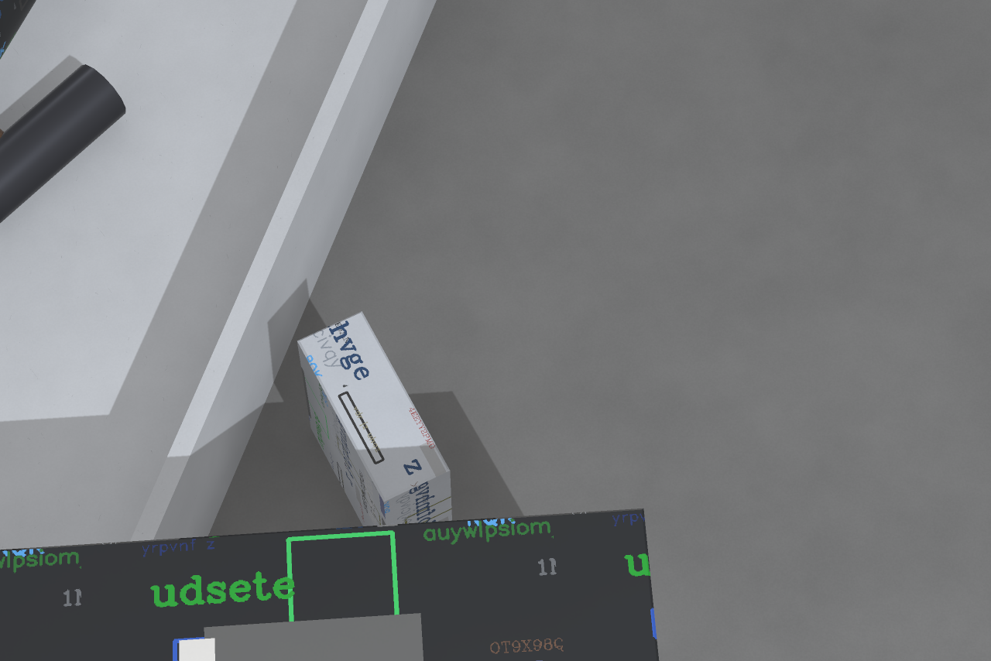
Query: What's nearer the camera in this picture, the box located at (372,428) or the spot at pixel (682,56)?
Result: The box located at (372,428) is nearer.
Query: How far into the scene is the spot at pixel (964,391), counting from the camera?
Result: The camera is 105.9 cm from the spot at pixel (964,391).
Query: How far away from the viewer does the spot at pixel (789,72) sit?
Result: 112.5 cm from the camera.
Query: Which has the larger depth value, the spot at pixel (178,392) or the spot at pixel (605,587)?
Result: The spot at pixel (178,392) lies farther out.
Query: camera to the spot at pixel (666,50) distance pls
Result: The spot at pixel (666,50) sits about 113.0 cm away.
